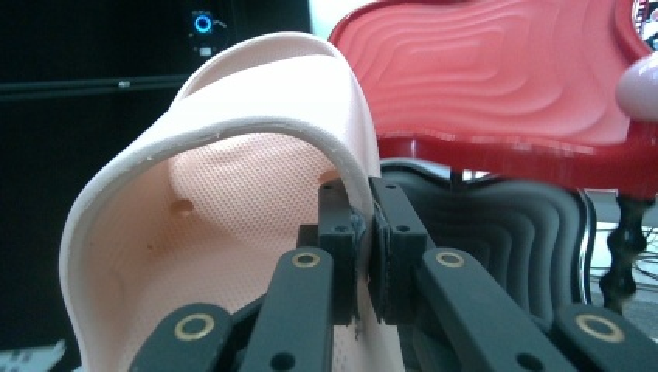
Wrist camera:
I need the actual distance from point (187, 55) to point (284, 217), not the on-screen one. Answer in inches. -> approximately 46.0 in
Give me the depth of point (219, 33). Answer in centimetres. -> approximately 119.1 cm
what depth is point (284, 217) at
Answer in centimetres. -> approximately 15.9 cm
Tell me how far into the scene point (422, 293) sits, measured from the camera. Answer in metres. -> approximately 0.072 m
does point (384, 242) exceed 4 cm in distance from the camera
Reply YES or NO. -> YES
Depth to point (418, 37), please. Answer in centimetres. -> approximately 34.8 cm
